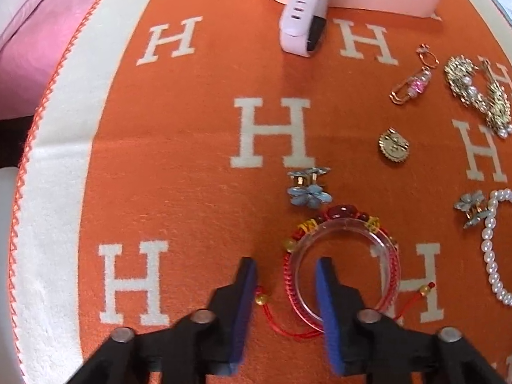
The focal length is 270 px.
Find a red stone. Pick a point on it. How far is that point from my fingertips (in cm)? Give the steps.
Where the fingertips would meet: pixel (287, 264), depth: about 13.1 cm
Red stone: pixel (344, 211), depth: about 14.2 cm
Forward = object depth - fingertip depth = 14.2 - 13.1 = 1.1 cm
Right of the fingertips: about 3.0 cm
Down from the fingertips: about -2.5 cm
Total distance = sqrt(forward^2 + right^2 + down^2) = sqrt(1.1^2 + 3.0^2 + (-2.5)^2) = 4.1 cm
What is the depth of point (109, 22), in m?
0.185
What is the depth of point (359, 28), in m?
0.193
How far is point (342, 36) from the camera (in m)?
0.187
